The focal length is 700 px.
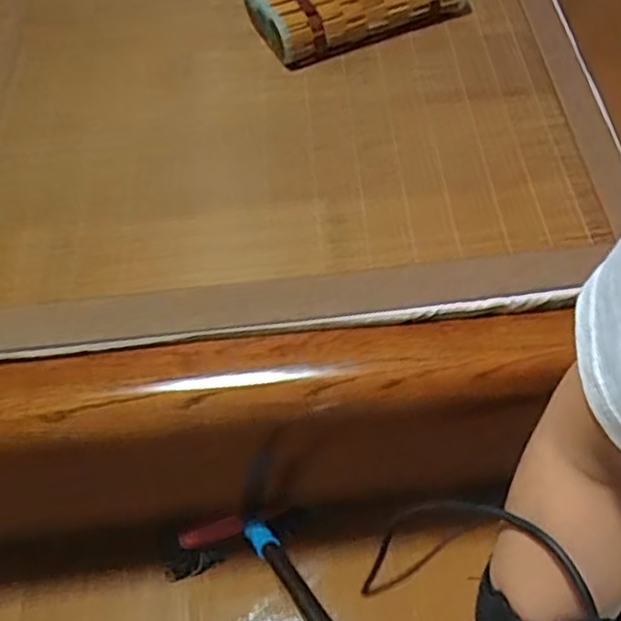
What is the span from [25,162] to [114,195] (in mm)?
152

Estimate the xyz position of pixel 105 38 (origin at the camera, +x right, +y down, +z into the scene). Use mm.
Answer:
(-329, -450, 1238)

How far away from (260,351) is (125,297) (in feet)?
0.588

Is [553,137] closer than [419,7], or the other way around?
[553,137]

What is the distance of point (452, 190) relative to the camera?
36.40 inches

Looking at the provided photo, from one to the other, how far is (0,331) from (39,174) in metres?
0.252

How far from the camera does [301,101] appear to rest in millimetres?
1069

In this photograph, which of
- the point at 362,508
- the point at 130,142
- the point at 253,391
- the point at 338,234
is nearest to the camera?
the point at 253,391

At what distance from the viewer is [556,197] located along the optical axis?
908 mm

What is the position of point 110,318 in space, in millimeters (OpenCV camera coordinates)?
(-230, 9, 882)

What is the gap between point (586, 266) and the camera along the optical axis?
83.9cm

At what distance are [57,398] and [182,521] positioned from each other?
37.6 centimetres

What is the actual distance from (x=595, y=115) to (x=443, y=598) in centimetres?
76.1

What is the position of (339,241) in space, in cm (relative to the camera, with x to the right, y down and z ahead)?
(4.1, -8.9, 91.3)

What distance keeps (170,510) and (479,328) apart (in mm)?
585

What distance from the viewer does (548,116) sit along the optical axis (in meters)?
1.025

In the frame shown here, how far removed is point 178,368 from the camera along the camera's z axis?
872 millimetres

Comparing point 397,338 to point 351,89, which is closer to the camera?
point 397,338

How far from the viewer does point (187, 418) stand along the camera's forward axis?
2.758ft

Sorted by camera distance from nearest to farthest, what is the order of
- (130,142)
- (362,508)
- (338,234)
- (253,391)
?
(253,391) < (338,234) < (130,142) < (362,508)

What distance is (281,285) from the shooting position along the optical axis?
88.5 centimetres

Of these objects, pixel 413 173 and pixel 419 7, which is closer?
pixel 413 173

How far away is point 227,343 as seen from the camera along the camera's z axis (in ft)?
2.846
